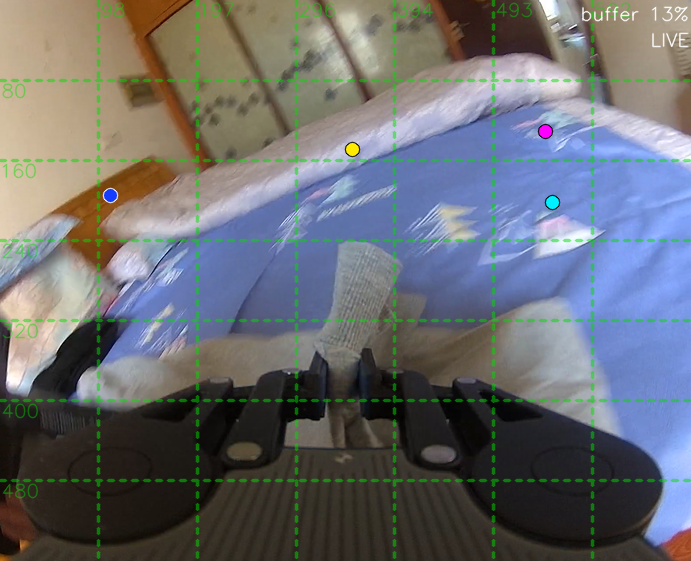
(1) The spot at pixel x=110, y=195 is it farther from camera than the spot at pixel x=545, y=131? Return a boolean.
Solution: true
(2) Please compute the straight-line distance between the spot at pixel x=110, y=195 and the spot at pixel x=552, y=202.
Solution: 72.7 inches
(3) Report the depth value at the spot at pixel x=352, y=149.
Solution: 36.1 inches
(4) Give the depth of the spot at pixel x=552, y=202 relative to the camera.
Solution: 15.9 inches
